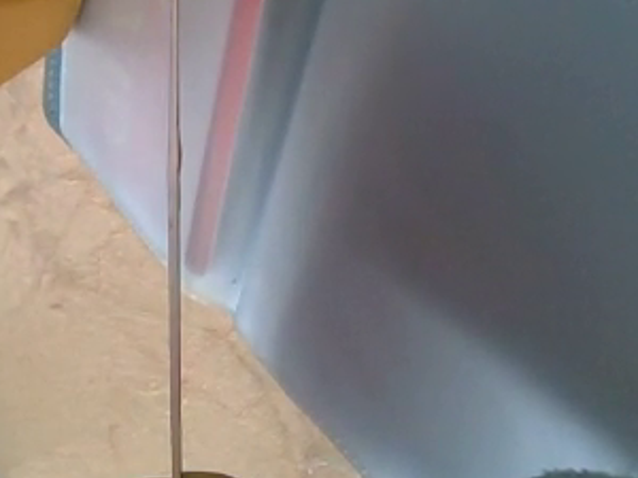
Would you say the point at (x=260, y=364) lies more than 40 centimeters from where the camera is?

No

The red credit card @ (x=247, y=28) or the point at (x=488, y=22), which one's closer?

The point at (x=488, y=22)

